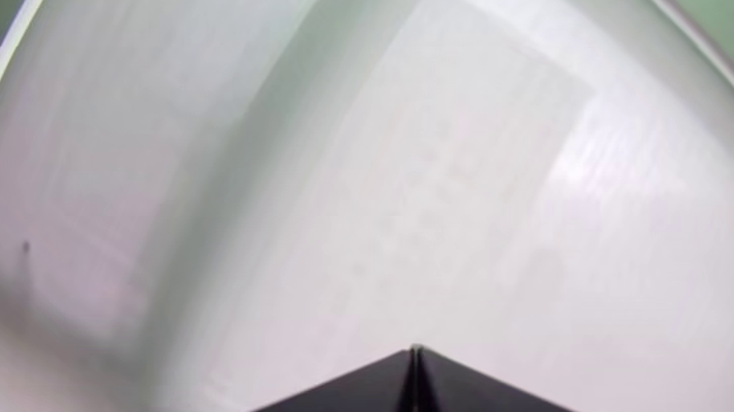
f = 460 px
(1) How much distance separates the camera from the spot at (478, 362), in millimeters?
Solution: 687 millimeters
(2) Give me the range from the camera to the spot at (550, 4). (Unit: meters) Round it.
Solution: 0.66 meters
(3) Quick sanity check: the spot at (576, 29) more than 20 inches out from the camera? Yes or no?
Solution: yes
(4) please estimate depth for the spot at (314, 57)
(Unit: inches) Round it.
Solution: 25 inches
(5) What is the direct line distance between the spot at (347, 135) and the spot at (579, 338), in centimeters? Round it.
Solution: 51 centimeters
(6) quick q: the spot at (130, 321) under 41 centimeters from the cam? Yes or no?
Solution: no
